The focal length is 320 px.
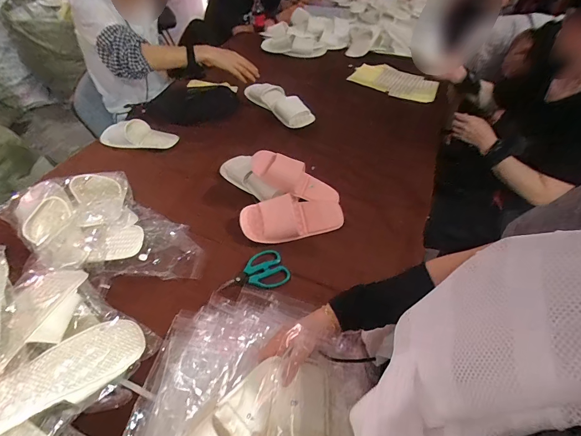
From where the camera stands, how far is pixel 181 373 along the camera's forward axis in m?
0.477

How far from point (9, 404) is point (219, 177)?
0.591 meters

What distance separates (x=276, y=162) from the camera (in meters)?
0.758

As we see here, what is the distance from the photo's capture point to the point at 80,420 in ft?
1.488

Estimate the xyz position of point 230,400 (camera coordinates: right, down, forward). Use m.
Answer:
(-0.083, 0.252, 0.437)

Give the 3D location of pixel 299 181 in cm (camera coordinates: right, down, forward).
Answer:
(2.2, -8.8, 77.0)

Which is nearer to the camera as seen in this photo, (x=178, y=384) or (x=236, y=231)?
(x=178, y=384)

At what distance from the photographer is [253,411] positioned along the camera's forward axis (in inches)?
17.11

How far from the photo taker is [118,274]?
0.630 metres

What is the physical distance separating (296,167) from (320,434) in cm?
54.2

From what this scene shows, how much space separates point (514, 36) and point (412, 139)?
2.304ft

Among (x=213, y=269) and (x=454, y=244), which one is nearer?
(x=213, y=269)

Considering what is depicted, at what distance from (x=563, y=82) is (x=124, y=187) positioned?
120.9 cm

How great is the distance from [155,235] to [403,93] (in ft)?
3.306

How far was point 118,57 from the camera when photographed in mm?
945

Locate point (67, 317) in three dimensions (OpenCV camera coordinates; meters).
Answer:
(-0.360, 0.161, 0.513)

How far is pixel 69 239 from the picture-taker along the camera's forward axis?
62.9 centimetres

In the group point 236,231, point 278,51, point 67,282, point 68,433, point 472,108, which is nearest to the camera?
point 68,433

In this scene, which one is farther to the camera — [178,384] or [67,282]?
[67,282]

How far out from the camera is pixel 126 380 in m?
0.527

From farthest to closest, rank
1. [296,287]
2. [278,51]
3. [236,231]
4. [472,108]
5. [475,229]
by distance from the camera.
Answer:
[278,51], [472,108], [475,229], [236,231], [296,287]

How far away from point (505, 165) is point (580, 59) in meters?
0.311

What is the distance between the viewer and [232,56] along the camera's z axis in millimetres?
1000
